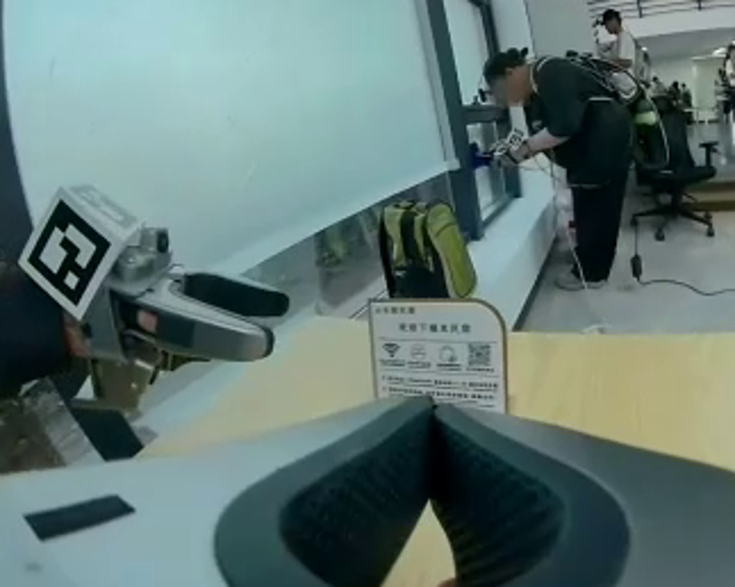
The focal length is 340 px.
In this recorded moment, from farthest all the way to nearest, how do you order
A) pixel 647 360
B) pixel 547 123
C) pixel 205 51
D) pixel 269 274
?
pixel 547 123, pixel 269 274, pixel 205 51, pixel 647 360

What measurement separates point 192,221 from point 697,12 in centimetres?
658.3

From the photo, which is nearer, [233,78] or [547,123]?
[233,78]

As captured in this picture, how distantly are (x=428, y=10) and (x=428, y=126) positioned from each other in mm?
594

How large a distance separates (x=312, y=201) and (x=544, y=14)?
7.011ft

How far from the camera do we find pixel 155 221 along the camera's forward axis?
70.0 centimetres

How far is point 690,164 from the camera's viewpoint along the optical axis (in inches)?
67.70

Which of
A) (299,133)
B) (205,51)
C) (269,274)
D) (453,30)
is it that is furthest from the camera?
(453,30)

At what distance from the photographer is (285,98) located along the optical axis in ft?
2.934

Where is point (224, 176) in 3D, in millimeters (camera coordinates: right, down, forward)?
(-358, -274, 803)

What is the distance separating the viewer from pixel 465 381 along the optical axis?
0.277 metres

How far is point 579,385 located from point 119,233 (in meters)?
0.400

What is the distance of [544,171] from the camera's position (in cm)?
211.4

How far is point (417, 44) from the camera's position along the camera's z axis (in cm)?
133.9

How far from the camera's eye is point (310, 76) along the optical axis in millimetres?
945

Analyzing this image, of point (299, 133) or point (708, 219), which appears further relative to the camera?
point (708, 219)

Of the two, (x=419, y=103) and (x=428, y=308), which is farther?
(x=419, y=103)

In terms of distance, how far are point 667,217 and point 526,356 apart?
264.8cm

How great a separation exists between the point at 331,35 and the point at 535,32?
1.714 meters

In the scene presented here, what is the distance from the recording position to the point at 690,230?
172.8 centimetres

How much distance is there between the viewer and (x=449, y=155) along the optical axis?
159.1cm

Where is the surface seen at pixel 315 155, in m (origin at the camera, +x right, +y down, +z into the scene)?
(-0.170, -0.413, 1.005)

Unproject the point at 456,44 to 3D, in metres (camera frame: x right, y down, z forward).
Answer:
(0.459, -1.408, 1.586)
